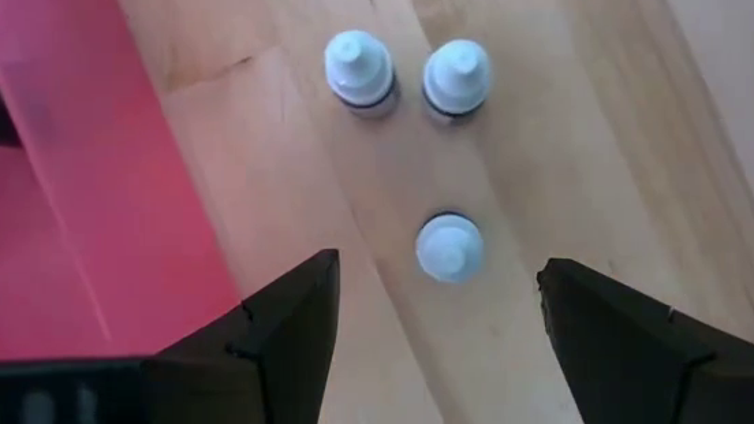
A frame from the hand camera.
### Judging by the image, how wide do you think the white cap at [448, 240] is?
1.7 cm

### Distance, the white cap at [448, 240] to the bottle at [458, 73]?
4.0 cm

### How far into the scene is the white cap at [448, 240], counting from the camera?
11.0 cm

